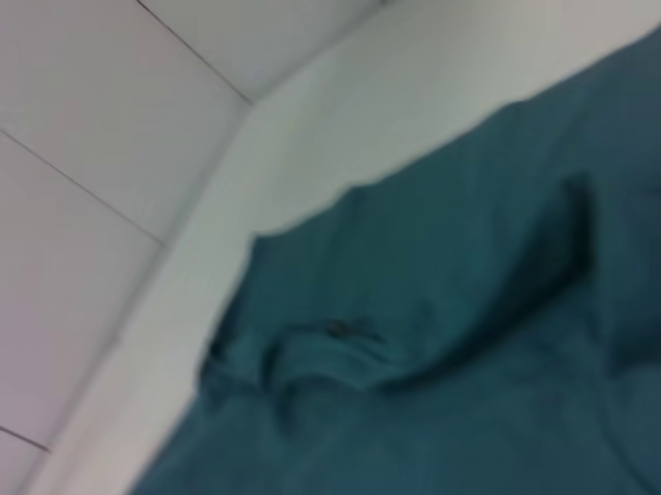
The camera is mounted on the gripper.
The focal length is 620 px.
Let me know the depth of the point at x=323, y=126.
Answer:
88.8 cm.
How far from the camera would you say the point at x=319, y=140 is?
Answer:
Looks like 86.2 cm.
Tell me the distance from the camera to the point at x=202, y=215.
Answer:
I'd estimate 105.3 cm.
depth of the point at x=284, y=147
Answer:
Looks like 95.9 cm.
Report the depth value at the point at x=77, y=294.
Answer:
98.5 cm or so.
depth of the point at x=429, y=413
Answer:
The camera is 39.0 cm from the point at x=429, y=413.
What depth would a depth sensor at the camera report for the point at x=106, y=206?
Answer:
Somewhere near 104.8 cm.
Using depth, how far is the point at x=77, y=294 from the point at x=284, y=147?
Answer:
approx 39.6 cm
